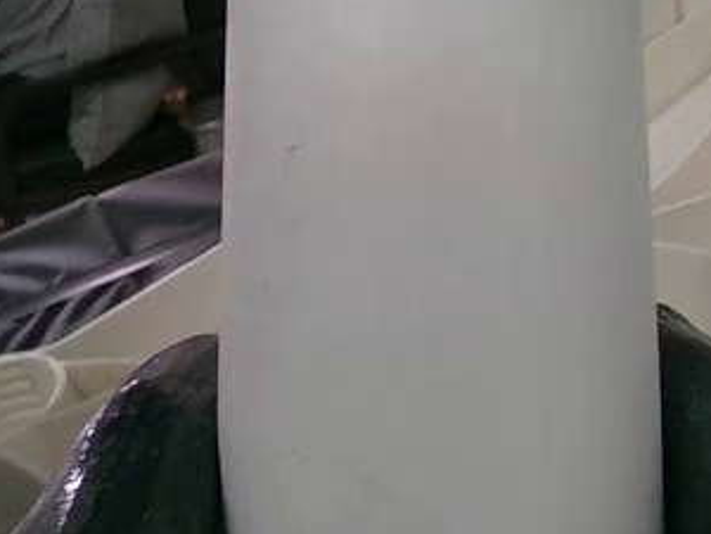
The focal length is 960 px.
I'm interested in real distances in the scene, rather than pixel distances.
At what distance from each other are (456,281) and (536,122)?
0.52 inches

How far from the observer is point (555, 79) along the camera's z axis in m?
0.070

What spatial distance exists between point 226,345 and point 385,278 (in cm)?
1.5

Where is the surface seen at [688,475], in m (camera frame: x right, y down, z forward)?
(0.024, 0.015, 0.069)

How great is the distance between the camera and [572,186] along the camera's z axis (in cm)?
7.0

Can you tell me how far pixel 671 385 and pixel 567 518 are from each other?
0.016m

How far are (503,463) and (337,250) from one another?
0.060 ft

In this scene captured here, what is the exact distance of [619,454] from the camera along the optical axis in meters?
0.068

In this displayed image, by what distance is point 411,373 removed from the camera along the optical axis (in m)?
0.065

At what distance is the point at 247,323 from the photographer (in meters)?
0.072

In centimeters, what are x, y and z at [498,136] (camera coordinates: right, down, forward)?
(1.0, -0.9, 6.8)

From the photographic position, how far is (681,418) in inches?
2.84

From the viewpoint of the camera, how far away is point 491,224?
6.7cm

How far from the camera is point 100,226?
543 mm

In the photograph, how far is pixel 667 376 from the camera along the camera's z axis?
0.076 meters

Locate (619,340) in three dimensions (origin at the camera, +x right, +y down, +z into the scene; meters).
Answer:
(0.019, 0.005, 0.070)

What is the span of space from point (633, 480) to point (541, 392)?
0.010m
